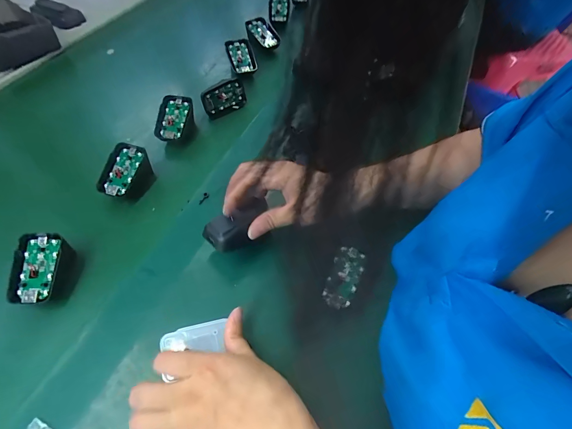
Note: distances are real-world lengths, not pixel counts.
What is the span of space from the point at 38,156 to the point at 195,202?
18.23 inches

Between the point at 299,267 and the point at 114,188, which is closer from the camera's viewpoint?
the point at 299,267

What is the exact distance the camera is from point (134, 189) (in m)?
0.385

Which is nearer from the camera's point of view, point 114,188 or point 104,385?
point 104,385

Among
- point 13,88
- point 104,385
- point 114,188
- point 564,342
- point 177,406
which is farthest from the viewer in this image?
point 13,88

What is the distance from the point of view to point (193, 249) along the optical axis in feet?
1.149

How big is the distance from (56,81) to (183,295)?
510 millimetres

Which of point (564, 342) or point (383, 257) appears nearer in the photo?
point (564, 342)

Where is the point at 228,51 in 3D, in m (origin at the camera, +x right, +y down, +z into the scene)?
(-0.100, -0.282, 0.529)

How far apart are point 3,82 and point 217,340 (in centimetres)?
55.2

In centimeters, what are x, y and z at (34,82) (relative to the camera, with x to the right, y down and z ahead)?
(-43.8, -22.9, 53.1)

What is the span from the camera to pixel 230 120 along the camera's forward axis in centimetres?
49.0

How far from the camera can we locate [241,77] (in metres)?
0.482

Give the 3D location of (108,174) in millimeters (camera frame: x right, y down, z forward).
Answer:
(-220, -50, 378)

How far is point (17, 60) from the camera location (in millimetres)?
503

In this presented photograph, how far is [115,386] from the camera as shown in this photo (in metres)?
0.278

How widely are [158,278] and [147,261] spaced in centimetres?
2.6

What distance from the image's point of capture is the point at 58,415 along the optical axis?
253 mm

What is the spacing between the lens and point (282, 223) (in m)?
0.313

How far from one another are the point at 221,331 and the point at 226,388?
8.5 centimetres

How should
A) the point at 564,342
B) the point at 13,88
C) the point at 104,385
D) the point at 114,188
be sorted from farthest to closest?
the point at 13,88 → the point at 114,188 → the point at 104,385 → the point at 564,342

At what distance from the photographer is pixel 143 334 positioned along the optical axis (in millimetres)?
303

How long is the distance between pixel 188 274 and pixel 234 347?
0.106m
